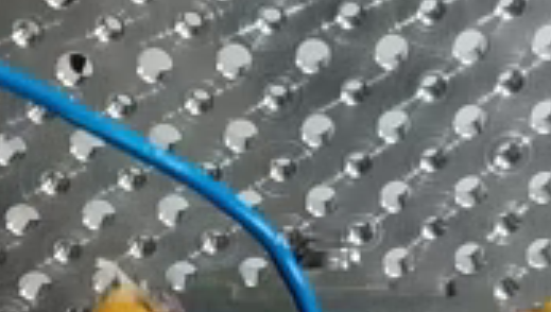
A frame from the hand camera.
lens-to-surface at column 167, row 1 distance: 23.8 cm
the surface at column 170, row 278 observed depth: 26.5 cm
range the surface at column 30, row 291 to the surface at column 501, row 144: 13.4 cm
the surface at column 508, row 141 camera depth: 24.9 cm
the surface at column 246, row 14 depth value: 23.9 cm
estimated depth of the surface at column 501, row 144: 25.0 cm
